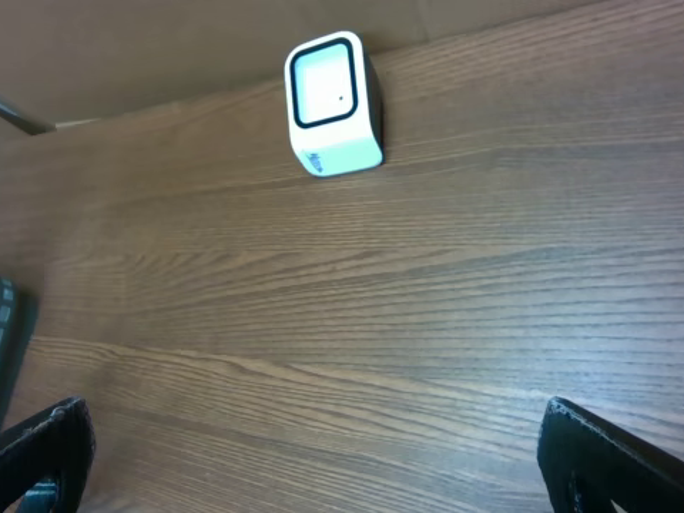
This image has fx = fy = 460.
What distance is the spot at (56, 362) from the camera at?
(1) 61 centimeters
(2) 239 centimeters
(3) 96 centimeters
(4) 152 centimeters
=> 1
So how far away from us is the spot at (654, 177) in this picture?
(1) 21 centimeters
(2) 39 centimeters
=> 2
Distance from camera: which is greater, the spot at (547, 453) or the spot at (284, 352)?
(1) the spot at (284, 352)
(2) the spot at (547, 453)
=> 1
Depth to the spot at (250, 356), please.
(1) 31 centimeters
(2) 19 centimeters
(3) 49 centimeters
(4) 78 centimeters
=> 3
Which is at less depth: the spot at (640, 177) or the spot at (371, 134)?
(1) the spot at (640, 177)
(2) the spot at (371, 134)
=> 1
